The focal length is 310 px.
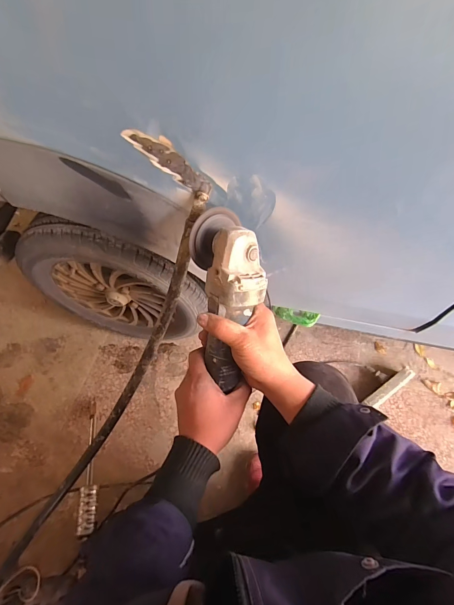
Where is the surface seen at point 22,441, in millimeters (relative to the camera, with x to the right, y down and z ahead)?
(-577, 391, 882)

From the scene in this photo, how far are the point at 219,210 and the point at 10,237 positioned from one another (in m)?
0.68

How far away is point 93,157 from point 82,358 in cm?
75.7

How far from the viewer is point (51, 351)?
1.02 metres

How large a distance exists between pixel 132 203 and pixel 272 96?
677 mm

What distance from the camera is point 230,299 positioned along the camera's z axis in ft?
1.26

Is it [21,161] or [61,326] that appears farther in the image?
[61,326]

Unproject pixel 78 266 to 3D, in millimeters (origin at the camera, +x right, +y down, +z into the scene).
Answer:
(-345, -84, 727)

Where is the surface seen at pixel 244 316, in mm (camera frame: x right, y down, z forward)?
(22, 18, 406)

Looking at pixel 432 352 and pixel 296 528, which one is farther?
pixel 432 352

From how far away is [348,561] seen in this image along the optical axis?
23.7 centimetres

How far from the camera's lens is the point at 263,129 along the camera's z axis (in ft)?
3.14

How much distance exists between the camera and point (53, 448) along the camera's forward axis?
873mm

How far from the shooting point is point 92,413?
88.9 centimetres

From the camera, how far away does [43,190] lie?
452mm

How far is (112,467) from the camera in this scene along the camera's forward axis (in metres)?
0.83

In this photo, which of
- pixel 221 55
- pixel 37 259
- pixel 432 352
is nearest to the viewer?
pixel 37 259

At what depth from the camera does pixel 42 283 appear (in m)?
0.80

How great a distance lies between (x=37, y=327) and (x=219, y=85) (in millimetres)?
955

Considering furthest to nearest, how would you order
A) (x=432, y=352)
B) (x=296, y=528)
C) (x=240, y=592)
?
1. (x=432, y=352)
2. (x=296, y=528)
3. (x=240, y=592)

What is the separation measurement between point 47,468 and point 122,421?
0.740ft

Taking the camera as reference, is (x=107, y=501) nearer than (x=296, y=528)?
No

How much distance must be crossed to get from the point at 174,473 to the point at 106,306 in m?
0.63
